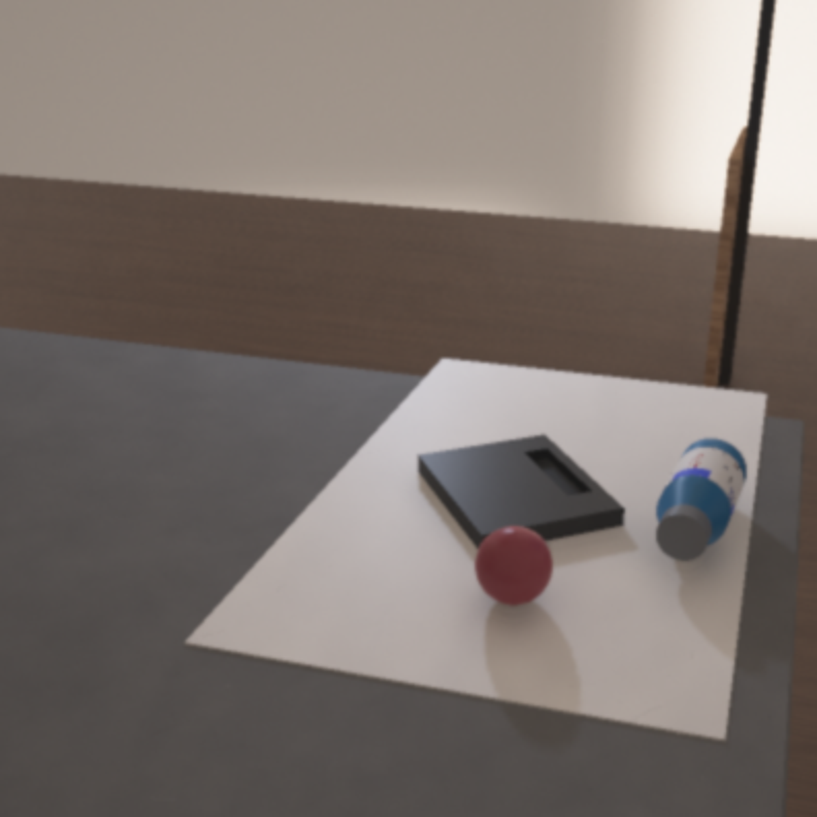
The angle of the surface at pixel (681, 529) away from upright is 0 degrees.
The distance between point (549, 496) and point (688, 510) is 10 cm.
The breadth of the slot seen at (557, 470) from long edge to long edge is 2 cm.
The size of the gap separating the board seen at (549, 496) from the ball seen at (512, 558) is 3 cm.
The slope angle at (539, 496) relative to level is 0 degrees.
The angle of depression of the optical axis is 23 degrees.
